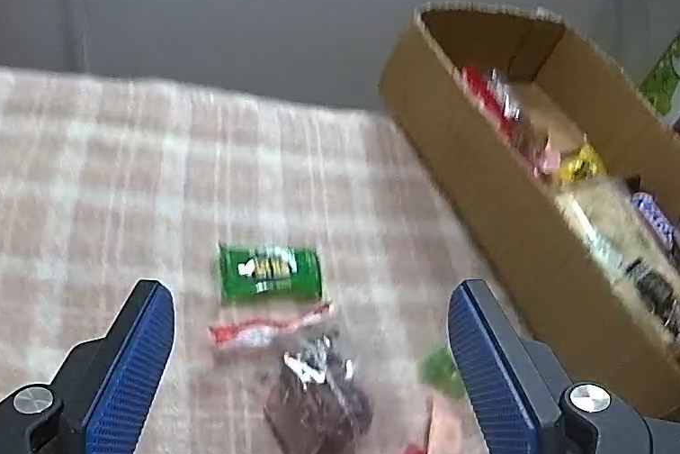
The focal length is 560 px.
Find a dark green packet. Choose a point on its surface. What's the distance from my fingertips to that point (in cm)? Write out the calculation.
Where the fingertips would meet: pixel (311, 292), depth ≈ 13.1 cm
Dark green packet: pixel (255, 273), depth ≈ 22.5 cm
Ahead = object depth - fingertip depth = 22.5 - 13.1 = 9.4 cm
Right of the fingertips ≈ -2.3 cm
Down from the fingertips ≈ 1.7 cm
Total distance = sqrt(ahead^2 + right^2 + down^2) = sqrt(9.4^2 + (-2.3)^2 + 1.7^2) = 9.8 cm
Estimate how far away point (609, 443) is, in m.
0.061
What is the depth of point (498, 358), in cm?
8.5
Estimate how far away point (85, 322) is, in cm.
19.0
